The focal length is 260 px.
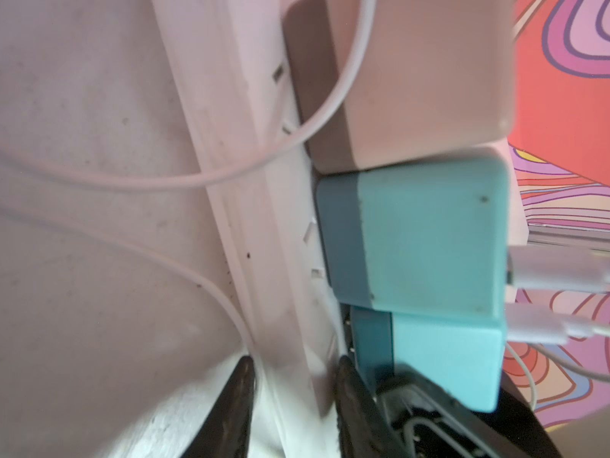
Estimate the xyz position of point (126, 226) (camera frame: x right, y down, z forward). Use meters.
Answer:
(-0.052, -0.001, 0.072)

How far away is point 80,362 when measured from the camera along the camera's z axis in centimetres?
6.8

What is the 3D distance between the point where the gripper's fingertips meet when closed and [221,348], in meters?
0.03

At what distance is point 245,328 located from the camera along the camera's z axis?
97mm

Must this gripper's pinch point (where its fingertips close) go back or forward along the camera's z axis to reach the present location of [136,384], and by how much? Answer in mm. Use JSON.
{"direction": "back", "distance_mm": 17}

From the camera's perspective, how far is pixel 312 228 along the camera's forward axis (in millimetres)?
86

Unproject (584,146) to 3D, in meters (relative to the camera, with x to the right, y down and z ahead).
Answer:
(0.385, -0.107, 0.374)

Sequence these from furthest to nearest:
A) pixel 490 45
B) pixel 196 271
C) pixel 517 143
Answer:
pixel 517 143
pixel 196 271
pixel 490 45

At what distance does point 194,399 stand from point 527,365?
677 mm

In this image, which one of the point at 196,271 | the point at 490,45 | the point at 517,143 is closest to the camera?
the point at 490,45

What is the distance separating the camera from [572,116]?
0.34 meters

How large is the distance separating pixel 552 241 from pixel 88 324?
76.6 cm

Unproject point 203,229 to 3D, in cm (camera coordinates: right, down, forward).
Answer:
(-3.6, 0.0, 8.7)

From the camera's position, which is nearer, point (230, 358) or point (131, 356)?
point (131, 356)

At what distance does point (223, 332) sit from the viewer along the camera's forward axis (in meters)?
0.10

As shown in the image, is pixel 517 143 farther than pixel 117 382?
Yes

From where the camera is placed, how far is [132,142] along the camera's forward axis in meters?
0.07

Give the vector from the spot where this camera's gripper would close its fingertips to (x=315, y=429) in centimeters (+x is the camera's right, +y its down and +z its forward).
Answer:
(0.9, 2.1, 0.1)

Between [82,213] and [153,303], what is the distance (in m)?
0.03

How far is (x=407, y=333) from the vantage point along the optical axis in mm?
94

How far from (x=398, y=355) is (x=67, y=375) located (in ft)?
0.34

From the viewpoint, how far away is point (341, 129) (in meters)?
0.07

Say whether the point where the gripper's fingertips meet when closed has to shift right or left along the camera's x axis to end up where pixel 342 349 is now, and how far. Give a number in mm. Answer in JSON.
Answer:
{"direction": "right", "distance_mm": 20}

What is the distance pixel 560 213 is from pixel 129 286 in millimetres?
701

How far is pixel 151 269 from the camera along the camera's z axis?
7.7 centimetres

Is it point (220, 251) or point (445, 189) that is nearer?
point (445, 189)
